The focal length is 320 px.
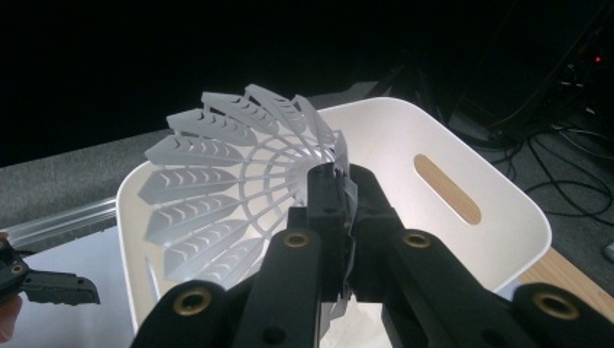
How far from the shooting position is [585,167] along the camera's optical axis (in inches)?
56.31

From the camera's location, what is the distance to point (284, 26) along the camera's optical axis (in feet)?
3.735

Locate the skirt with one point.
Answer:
(223, 196)

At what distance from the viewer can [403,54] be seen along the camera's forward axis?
137.3cm

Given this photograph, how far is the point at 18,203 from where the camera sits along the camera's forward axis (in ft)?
3.495

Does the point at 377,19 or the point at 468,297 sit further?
the point at 377,19

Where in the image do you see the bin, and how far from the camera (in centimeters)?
(464,239), 28.0 centimeters

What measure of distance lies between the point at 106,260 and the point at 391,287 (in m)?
0.340

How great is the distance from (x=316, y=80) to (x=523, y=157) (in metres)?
1.031

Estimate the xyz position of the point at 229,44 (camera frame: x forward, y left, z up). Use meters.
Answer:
(1.093, 0.265, 0.454)

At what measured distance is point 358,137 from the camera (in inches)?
12.61

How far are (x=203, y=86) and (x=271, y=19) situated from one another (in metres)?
0.343

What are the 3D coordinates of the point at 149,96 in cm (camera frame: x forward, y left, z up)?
(110.0, 54.7, 27.4)

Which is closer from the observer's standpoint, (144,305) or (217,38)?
(144,305)

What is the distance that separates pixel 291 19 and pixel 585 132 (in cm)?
159.0

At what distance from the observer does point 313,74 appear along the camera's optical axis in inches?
52.75

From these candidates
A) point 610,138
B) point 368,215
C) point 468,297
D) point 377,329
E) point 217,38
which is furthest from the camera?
point 610,138

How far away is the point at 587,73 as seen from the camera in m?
1.424

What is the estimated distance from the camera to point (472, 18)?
3.692 feet
